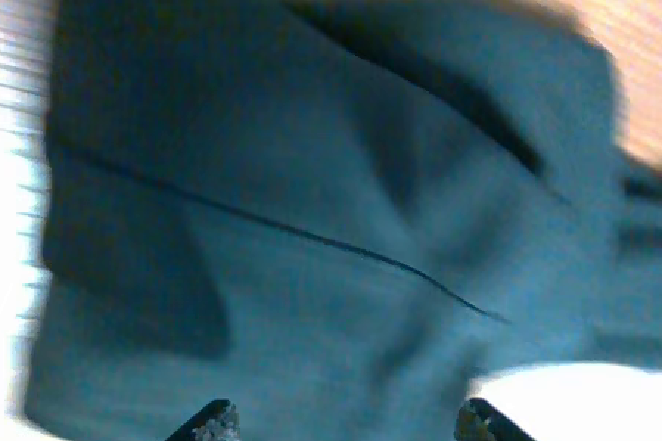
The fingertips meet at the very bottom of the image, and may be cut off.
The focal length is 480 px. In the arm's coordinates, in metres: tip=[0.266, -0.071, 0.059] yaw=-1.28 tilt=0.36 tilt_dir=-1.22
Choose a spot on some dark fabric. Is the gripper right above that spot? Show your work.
Dark fabric: pixel (357, 226)
Going straight down, the gripper lands at: (289, 309)
Error right in the picture ≈ 0.020 m
Error up in the picture ≈ 0.023 m
Picture right, in the arm's axes = (cos(yaw), sin(yaw)) = (cos(-1.28), sin(-1.28)) = (0.287, -0.958)
Picture up, in the arm's axes = (-sin(yaw), cos(yaw)) = (0.958, 0.287)
Move = error right * picture right + error up * picture up = 0.020 * (0.287, -0.958) + 0.023 * (0.958, 0.287) = (0.028, -0.013) m
New position = tip + move = (0.266, -0.071) + (0.028, -0.013) = (0.294, -0.084) m
Length of the move = sqrt(0.028^2 + (-0.013)^2) = 0.031 m
Lined up (within 0.02 m)? 0.031 >= 0.02, so no
